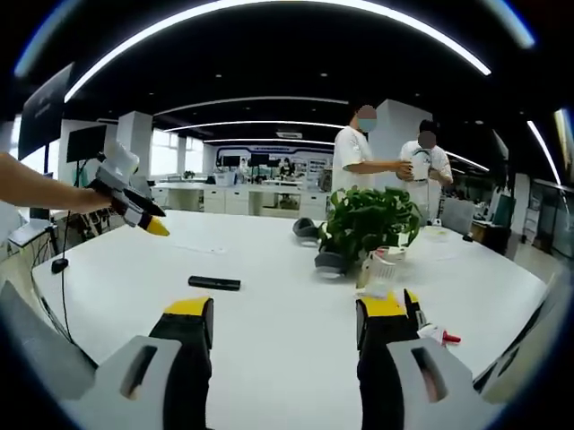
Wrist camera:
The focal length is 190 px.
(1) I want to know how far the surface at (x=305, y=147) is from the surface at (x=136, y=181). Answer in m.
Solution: 3.69 meters
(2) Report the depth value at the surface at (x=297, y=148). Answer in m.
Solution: 4.41 meters
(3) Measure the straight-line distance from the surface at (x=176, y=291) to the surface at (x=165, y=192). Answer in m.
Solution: 2.91 meters
